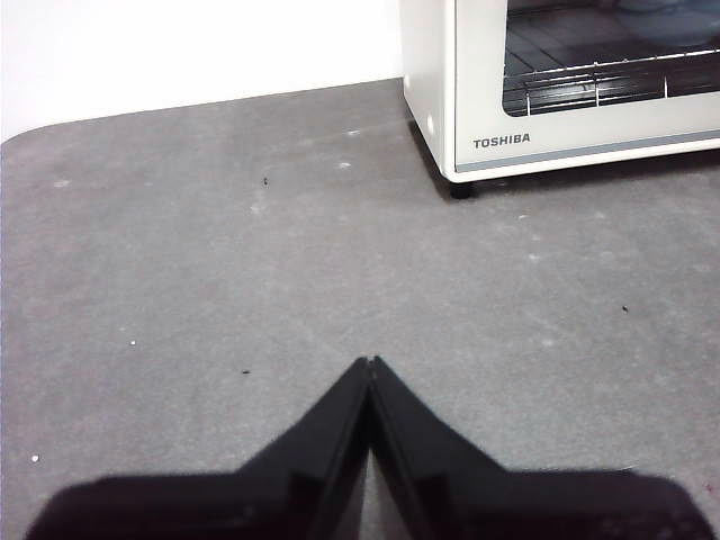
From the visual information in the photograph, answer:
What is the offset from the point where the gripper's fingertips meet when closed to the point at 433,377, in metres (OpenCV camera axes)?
(0.034, 0.029, 0.133)

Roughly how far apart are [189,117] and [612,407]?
1.930 ft

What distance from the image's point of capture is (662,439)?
225 mm

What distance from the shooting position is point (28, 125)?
2.214ft

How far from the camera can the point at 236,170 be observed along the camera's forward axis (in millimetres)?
502

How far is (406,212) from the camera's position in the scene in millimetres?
409

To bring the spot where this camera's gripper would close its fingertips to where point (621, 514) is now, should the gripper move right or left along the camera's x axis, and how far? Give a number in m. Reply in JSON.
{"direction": "right", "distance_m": 0.025}

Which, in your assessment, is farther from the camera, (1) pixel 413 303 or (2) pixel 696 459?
(1) pixel 413 303

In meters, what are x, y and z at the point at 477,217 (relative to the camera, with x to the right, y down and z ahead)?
(0.084, -0.041, 0.391)

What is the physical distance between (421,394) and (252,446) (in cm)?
8.5

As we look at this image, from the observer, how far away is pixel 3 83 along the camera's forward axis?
2.105ft

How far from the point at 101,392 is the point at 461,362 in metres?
0.20

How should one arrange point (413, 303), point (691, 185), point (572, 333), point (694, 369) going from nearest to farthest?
point (694, 369)
point (572, 333)
point (413, 303)
point (691, 185)

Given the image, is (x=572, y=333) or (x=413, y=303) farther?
(x=413, y=303)

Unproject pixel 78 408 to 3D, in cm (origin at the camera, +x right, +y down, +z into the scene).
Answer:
(-15.3, 7.3, 27.0)

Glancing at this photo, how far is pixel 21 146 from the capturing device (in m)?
0.62

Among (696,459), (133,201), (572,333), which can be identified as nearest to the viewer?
(696,459)

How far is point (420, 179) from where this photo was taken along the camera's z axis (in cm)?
45.2

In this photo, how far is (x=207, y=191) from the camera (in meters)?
0.47

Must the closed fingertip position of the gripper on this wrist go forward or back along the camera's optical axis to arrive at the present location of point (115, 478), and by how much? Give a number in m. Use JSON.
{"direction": "back", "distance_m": 0.075}

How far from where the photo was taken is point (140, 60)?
25.57 inches

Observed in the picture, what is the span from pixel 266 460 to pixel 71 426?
23.0 centimetres

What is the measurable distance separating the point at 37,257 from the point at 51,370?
0.15 meters

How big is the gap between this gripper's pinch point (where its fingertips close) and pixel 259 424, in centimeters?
13.9

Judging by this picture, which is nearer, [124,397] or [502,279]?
[124,397]

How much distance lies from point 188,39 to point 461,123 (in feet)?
1.46

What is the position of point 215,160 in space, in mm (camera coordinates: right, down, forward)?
(-158, -114, 529)
